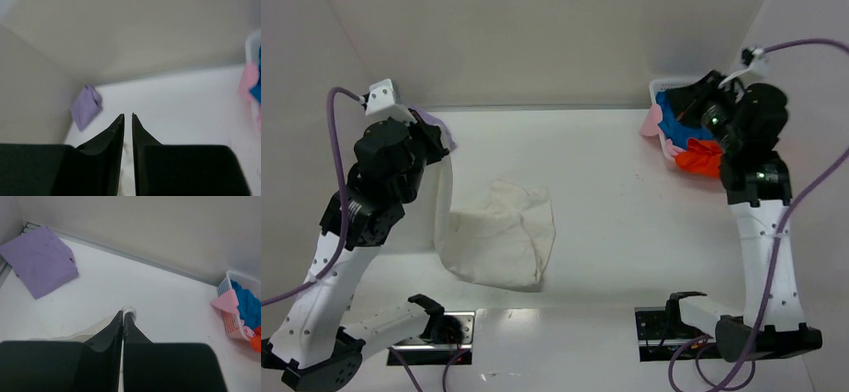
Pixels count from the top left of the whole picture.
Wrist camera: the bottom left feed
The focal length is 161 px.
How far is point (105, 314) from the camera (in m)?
0.575
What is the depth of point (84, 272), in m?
0.625
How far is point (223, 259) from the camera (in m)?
0.725
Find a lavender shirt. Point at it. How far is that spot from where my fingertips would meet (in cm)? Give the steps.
Where the fingertips would meet: pixel (123, 313), depth: about 14.9 cm
Lavender shirt: pixel (41, 262), depth: about 54.8 cm
Forward = object depth - fingertip depth = 54.8 - 14.9 = 39.9 cm
Right of the fingertips: about -30.1 cm
Down from the fingertips: about -13.2 cm
Total distance = sqrt(forward^2 + right^2 + down^2) = sqrt(39.9^2 + (-30.1)^2 + (-13.2)^2) = 51.7 cm
